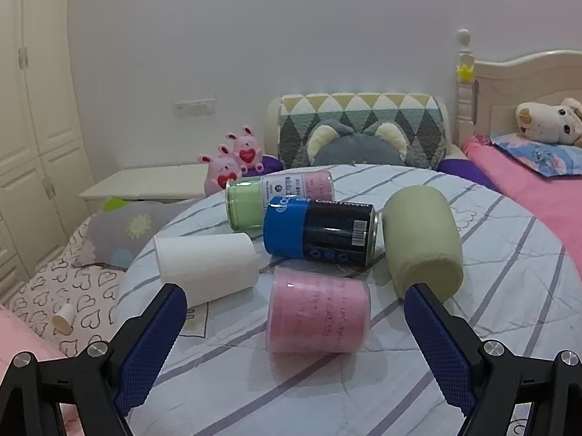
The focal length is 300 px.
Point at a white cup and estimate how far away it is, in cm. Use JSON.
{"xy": [209, 266], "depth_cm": 24.2}
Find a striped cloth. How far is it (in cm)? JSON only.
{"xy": [241, 429], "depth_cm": 15.0}
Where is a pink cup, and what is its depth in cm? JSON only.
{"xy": [317, 312], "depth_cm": 18.2}
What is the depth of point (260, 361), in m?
0.202
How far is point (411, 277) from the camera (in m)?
0.224
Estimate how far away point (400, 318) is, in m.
0.229
